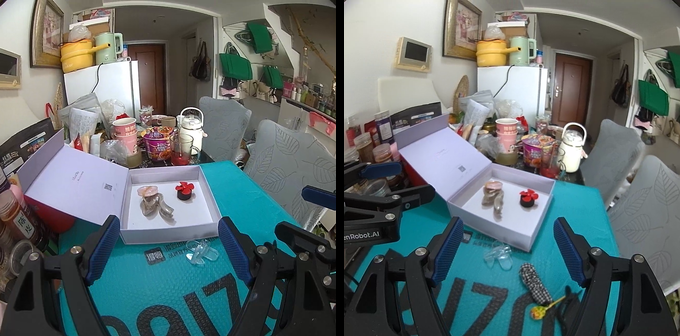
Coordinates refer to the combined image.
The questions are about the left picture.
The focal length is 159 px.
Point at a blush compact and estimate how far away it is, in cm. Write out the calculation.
Position in the image: (147, 191)
Edges: (137, 192), (158, 190)
Apparent size = √((158 − 137)² + (192 − 190)²) = 21 px
Real size ≈ 5.3 cm
Distance from the camera = focal length × real size / apparent size = 159 × 5.3 / 21 = 40.1 cm
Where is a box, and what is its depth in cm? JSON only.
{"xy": [214, 207], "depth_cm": 36.8}
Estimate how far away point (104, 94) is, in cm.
88.4
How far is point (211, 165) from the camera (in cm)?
57.2
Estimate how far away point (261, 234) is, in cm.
33.2
